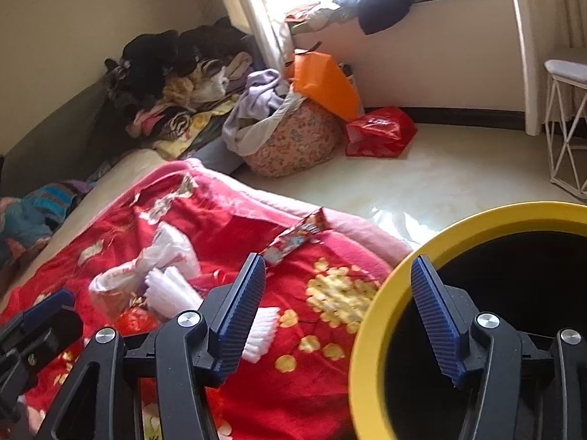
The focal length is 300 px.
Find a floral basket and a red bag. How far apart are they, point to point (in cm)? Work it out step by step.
Floral basket: pixel (292, 144), depth ≈ 152.2 cm
Red bag: pixel (380, 131), depth ≈ 146.6 cm
Offset across the image ≈ 44.7 cm
Depth offset = 152.2 − 146.6 = 5.6 cm
Distance = √(offset across the image² + depth offset²) = √(44.7² + 5.6²) = 45.0 cm
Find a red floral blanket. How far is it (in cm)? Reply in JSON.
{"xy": [301, 394], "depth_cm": 20.7}
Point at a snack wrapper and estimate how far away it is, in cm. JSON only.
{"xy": [294, 239], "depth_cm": 33.0}
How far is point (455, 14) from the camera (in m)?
1.10
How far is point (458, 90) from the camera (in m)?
1.35
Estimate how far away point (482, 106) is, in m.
1.32
